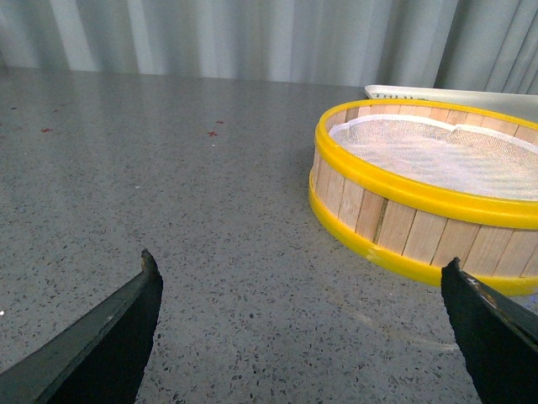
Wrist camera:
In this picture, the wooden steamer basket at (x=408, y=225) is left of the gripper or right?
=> right
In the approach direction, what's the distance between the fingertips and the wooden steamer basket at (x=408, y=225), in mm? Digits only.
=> 96
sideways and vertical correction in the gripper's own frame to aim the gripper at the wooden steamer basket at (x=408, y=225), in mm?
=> right by 78, down by 44
